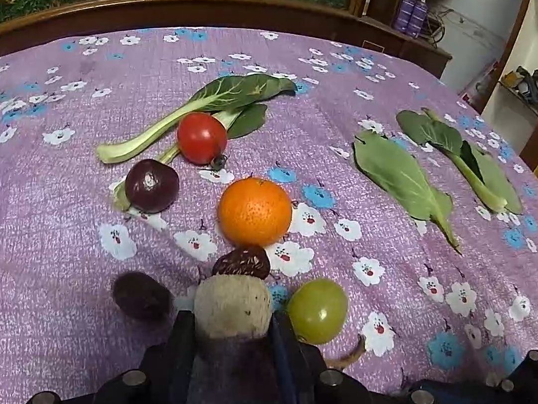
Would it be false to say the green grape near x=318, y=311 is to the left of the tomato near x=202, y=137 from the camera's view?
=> yes
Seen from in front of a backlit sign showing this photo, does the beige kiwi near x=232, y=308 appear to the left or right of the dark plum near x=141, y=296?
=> right
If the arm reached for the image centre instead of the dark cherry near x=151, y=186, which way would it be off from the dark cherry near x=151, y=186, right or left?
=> right
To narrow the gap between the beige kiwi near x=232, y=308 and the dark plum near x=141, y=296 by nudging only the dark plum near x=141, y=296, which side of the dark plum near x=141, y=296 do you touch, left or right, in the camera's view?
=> left
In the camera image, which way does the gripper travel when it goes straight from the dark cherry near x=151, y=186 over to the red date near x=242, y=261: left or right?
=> right
